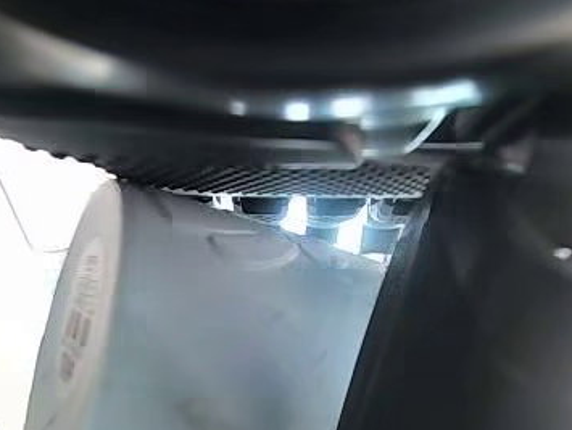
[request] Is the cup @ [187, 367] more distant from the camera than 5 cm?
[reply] yes
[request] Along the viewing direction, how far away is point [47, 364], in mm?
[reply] Roughly 81 mm from the viewpoint.
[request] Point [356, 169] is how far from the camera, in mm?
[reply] I'd estimate 68 mm.
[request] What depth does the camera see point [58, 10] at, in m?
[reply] 0.053 m from the camera.
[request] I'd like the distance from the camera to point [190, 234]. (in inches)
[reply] It's roughly 3.1 in from the lens.
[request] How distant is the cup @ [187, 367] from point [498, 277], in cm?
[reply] Around 4.7 cm.
